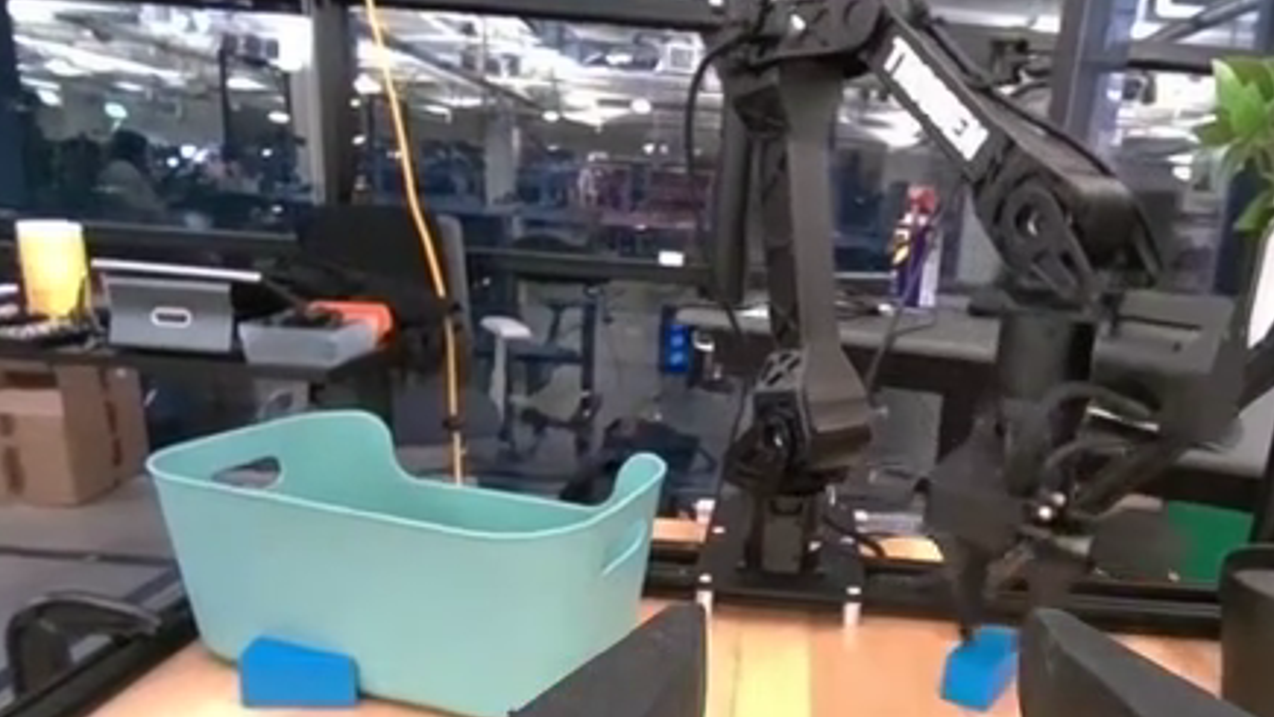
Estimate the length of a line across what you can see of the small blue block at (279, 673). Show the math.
Physical size ≈ 6.2 cm
Edge pixels: (238, 673), (355, 673)
Size in pixels = 355 − 238 = 117 px
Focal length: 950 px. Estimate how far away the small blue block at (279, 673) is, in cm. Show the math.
Distance = focal length × physical size ÷ size in pixels = 950 × 6.2 ÷ 117 = 50.3 cm
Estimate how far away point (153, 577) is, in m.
2.57
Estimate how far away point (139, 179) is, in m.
3.25
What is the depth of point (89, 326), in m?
1.85
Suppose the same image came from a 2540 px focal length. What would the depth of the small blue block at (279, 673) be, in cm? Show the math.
Distance = focal length × physical size ÷ size in pixels = 2540 × 6.2 ÷ 117 = 134.6 cm
